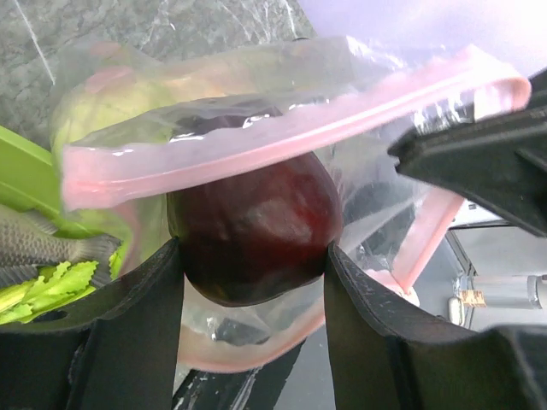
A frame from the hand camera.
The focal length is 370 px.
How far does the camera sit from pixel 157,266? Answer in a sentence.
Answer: Pixel 157,266 sits about 110 millimetres away.
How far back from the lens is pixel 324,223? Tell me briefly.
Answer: Roughly 137 millimetres from the viewpoint.
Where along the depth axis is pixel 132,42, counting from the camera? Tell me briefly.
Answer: Somewhere near 399 millimetres.
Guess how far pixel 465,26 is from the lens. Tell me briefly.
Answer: Depth: 531 millimetres.
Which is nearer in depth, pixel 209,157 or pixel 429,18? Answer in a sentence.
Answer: Pixel 209,157 is closer to the camera.
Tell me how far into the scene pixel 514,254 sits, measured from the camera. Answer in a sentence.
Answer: I'd estimate 874 millimetres.
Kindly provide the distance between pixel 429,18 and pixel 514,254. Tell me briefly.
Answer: About 621 millimetres.
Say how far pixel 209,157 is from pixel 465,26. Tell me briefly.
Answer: About 574 millimetres.
